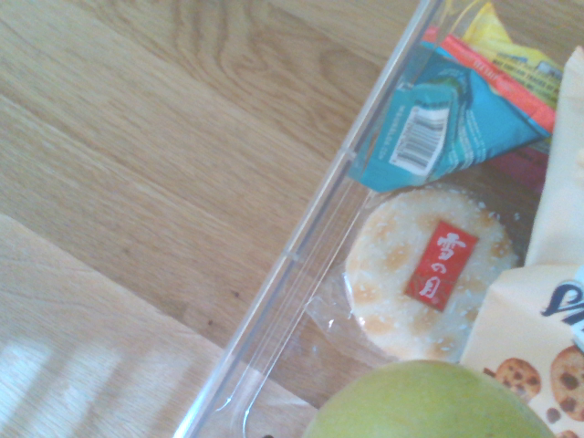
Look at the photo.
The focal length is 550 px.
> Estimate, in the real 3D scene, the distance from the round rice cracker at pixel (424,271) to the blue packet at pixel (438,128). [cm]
6.4 cm
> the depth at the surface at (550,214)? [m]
0.191 m
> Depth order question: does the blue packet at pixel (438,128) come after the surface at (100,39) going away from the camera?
No
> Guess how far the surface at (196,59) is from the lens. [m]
0.258 m
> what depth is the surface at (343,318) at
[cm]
23.8 cm
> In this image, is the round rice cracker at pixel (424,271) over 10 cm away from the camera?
Yes
